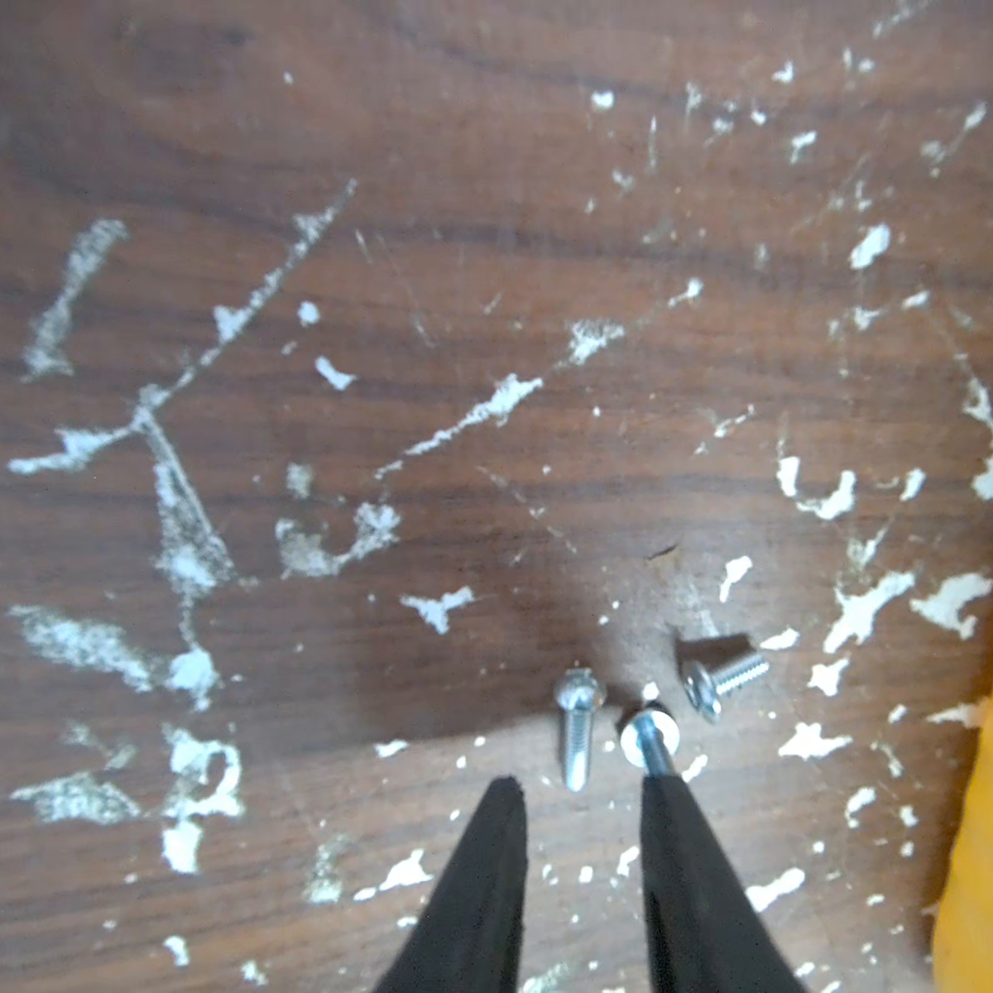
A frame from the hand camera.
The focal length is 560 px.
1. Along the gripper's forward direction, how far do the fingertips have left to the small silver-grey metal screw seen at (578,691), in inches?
0.7
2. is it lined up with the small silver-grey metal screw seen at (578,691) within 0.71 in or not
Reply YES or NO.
YES
